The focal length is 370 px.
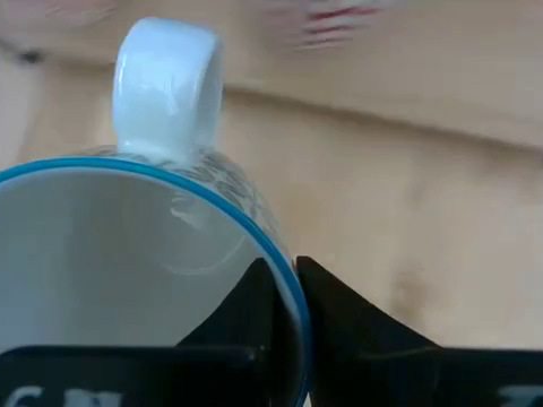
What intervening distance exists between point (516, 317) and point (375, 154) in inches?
6.53

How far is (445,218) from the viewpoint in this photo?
27.8cm

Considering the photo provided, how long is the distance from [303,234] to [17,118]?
8.86 inches

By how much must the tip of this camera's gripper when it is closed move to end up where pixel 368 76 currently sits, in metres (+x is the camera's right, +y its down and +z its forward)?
(0.056, -0.099, 0.121)

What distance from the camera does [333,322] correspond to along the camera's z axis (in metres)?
0.069

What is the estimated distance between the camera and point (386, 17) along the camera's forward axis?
0.230 meters

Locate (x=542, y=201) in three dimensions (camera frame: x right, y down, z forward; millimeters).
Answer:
(200, -1, 283)

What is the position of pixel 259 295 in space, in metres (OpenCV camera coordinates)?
(-0.003, 0.020, 0.079)

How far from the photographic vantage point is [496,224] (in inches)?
11.06

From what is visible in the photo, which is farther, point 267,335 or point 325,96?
point 325,96

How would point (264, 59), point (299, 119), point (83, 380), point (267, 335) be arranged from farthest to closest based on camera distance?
1. point (299, 119)
2. point (264, 59)
3. point (267, 335)
4. point (83, 380)

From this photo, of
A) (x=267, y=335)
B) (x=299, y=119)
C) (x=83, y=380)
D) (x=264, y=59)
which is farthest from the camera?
(x=299, y=119)

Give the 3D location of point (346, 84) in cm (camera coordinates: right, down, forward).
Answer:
(4.6, -7.3, 22.9)

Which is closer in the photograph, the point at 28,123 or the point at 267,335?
the point at 267,335

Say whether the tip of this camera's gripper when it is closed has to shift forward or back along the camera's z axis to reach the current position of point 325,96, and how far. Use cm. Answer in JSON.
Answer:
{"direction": "forward", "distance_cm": 11.9}

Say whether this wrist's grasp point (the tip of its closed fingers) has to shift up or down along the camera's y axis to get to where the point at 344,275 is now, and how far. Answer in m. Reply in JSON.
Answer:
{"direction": "down", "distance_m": 0.033}

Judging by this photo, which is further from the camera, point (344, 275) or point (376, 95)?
point (344, 275)

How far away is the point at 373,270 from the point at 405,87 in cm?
12.9

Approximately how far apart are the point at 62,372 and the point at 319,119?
25.2cm

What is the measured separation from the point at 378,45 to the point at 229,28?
0.092 meters

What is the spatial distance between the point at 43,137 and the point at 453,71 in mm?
280

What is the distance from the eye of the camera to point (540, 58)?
0.233m

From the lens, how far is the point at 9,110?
0.252 metres

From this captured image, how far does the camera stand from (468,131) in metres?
0.237

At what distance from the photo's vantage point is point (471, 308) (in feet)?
0.934

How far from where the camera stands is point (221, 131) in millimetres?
263

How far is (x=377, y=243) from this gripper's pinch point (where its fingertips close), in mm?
181
